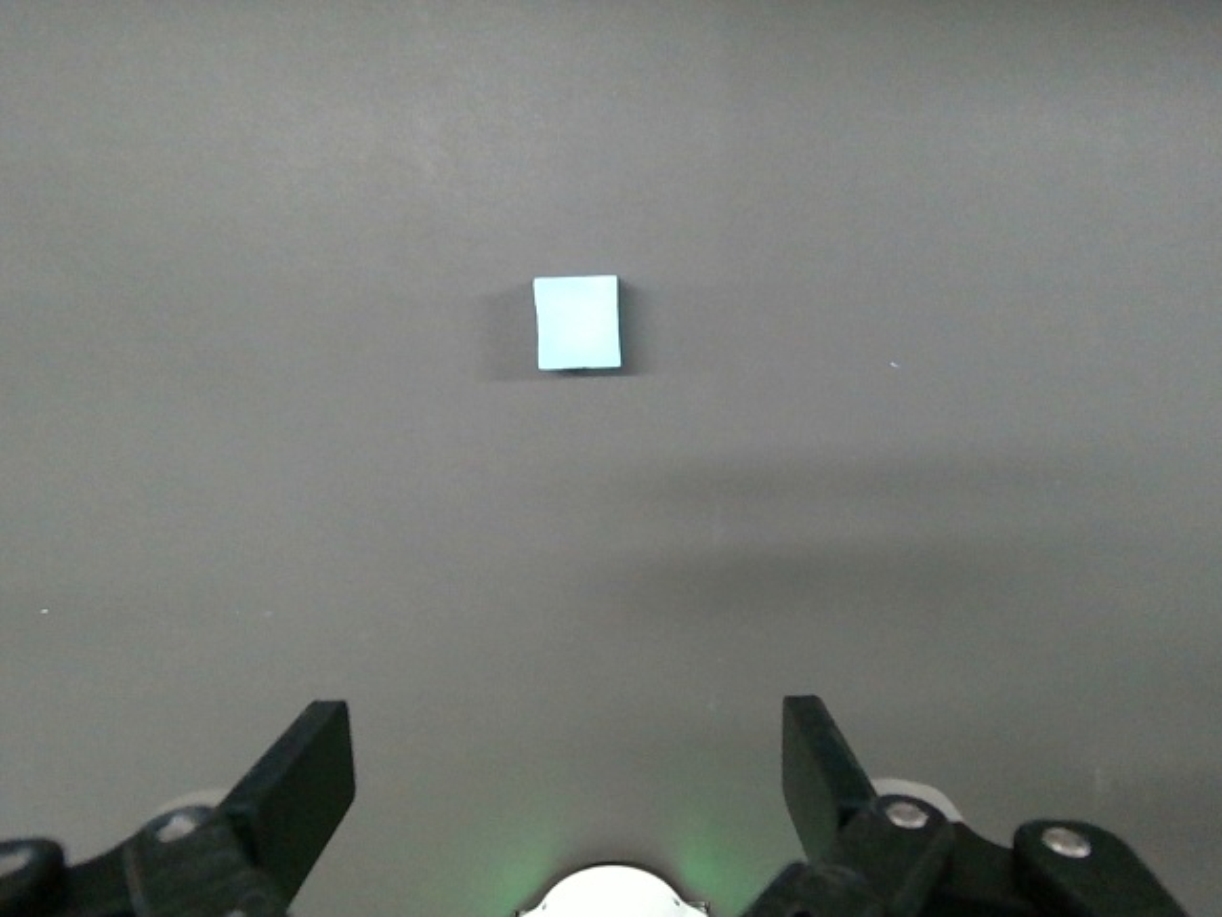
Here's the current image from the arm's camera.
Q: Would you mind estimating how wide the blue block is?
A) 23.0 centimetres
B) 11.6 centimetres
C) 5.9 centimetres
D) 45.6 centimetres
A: C
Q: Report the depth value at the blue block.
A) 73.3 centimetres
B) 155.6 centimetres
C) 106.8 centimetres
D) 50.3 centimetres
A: D
